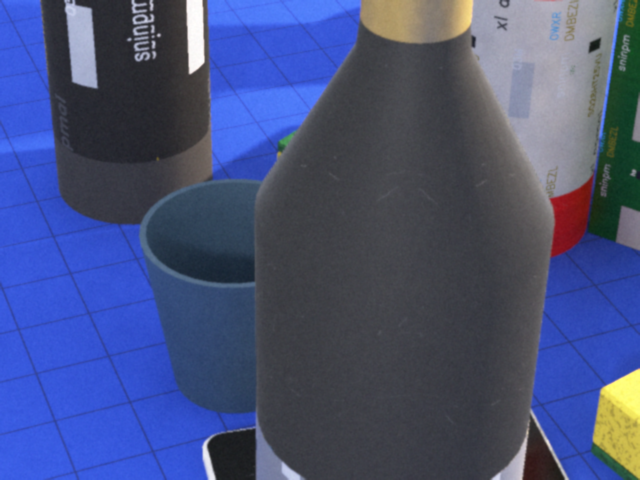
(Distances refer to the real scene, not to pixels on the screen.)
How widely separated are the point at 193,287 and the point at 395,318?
25.8 cm

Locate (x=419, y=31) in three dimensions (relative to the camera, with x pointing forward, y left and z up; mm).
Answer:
(402, -26, 54)

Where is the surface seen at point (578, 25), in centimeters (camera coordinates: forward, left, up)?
(74.6, -12.5, 10.4)

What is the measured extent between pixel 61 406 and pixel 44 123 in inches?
10.19

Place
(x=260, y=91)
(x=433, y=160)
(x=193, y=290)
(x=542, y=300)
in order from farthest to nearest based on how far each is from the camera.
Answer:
1. (x=260, y=91)
2. (x=193, y=290)
3. (x=542, y=300)
4. (x=433, y=160)

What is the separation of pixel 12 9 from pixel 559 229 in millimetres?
437

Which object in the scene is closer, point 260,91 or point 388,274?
point 388,274

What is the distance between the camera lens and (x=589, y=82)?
0.773 metres

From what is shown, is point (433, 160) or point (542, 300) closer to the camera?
point (433, 160)

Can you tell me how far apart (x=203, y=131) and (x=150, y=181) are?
41mm

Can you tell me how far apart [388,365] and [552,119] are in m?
0.370

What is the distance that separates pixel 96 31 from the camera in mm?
779

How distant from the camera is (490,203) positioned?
0.420m

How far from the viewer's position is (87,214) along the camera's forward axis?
851mm

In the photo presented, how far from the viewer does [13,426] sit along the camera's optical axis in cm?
71.3

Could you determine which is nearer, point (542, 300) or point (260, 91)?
point (542, 300)

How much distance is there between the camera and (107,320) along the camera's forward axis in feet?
2.554

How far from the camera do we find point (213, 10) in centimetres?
105.6

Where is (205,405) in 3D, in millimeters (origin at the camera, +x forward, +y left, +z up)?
(724, 54, -78)

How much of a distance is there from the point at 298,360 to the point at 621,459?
0.287m

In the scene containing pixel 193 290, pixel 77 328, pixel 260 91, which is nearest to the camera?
pixel 193 290

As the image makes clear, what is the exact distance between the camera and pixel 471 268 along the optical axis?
1.374 ft

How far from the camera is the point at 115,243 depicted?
2.731 feet
